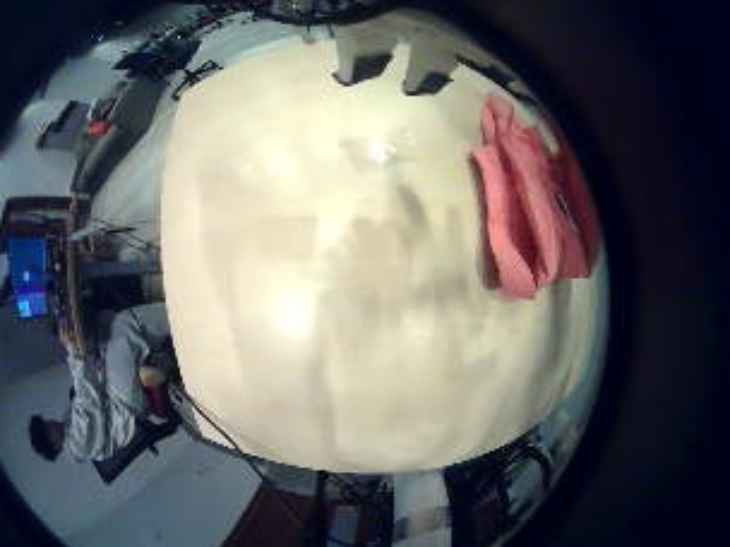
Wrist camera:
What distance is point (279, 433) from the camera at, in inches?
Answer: Roughly 6.9 inches from the viewpoint.
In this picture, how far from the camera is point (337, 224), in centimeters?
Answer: It's 18.2 centimeters away.
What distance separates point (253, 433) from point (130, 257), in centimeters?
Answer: Just about 196.5 centimeters.
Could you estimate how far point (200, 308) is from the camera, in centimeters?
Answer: Maybe 16.5 centimeters.
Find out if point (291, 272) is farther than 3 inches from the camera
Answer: Yep
